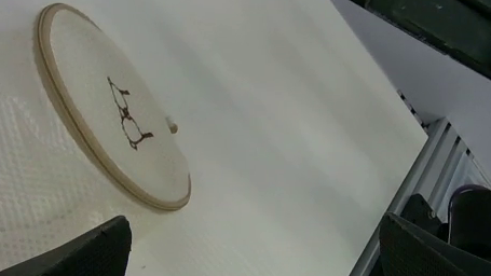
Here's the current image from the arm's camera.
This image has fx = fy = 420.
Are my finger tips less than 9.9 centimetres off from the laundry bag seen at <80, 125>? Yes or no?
no

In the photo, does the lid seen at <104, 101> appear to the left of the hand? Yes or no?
yes

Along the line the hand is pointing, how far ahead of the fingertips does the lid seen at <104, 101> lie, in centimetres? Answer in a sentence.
Looking down the gripper's axis, the fingertips are behind the lid seen at <104, 101> by 13.5 centimetres.

